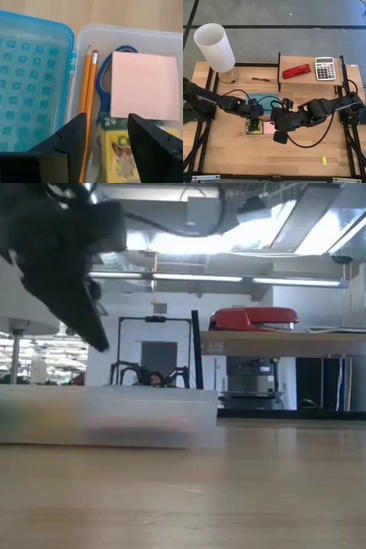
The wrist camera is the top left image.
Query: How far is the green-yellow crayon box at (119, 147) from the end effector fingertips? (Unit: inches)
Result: 2.1in
